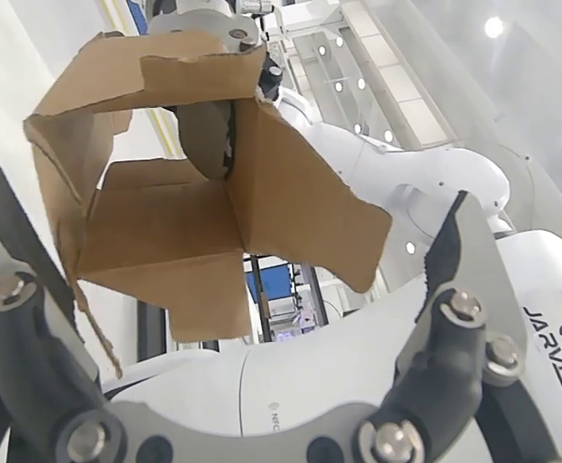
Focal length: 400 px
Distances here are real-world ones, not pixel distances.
Euclidean the point at (69, 30)–the point at (365, 267): 252.7 centimetres
distance from the point at (423, 41) to the point at (144, 124): 429.3 centimetres
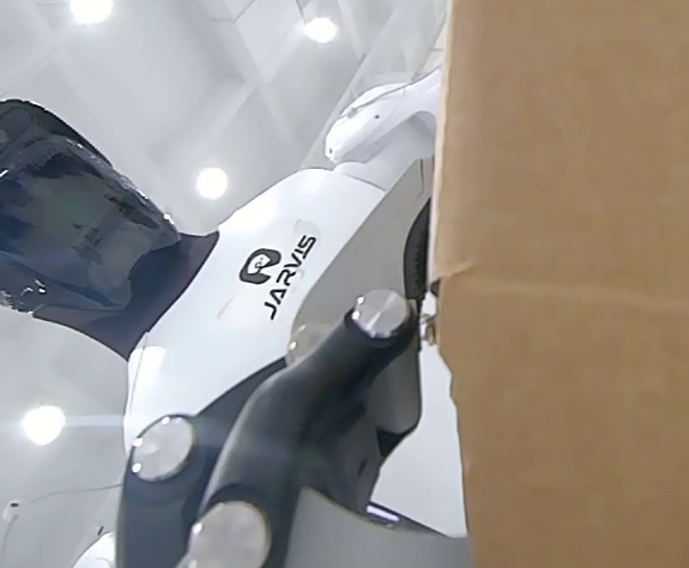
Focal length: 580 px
Euclidean the point at (429, 200)–the point at (147, 455): 5.7 centimetres
distance from the point at (439, 215) to the point at (309, 79): 580.2 centimetres
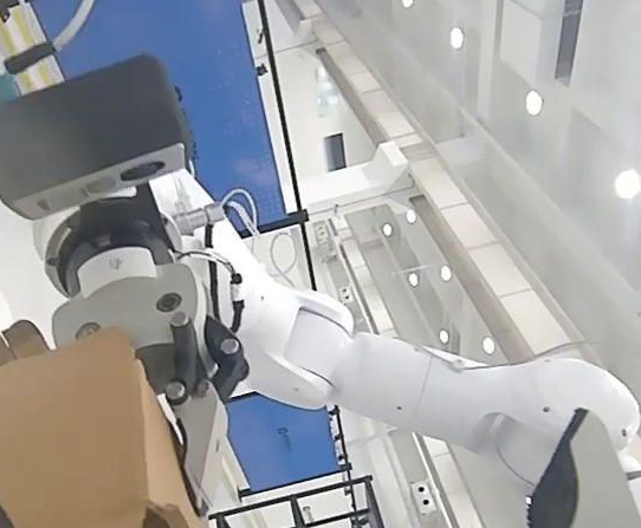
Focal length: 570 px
Euclidean the point at (377, 106)–the point at (23, 242): 593.6 centimetres
distance from the point at (200, 109) to the carton near (57, 463): 307.1 centimetres
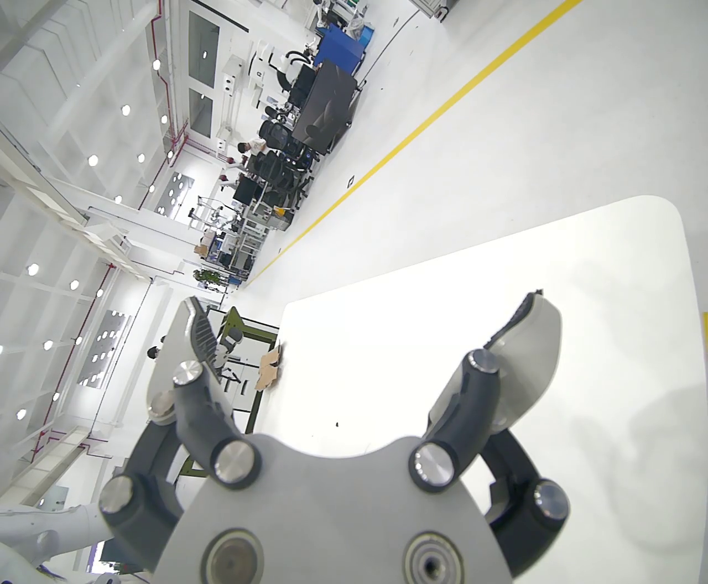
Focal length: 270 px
Euclidean the point at (453, 81)–the distant carton near (271, 368): 201.2 centimetres
distance from the point at (173, 150) to the point at (535, 266): 789.6 centimetres
